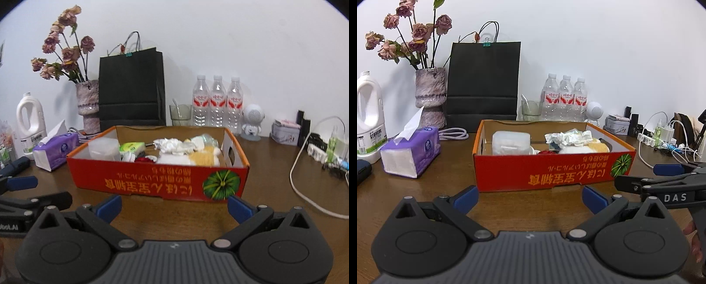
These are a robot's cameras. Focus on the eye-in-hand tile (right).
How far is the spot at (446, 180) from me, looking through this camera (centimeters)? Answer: 28.1 centimeters
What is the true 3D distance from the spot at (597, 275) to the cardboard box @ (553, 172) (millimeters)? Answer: 238 millimeters
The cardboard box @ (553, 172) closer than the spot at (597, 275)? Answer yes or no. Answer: no
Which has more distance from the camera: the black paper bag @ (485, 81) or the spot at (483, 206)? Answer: the black paper bag @ (485, 81)
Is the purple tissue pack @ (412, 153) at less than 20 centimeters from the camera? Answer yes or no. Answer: no
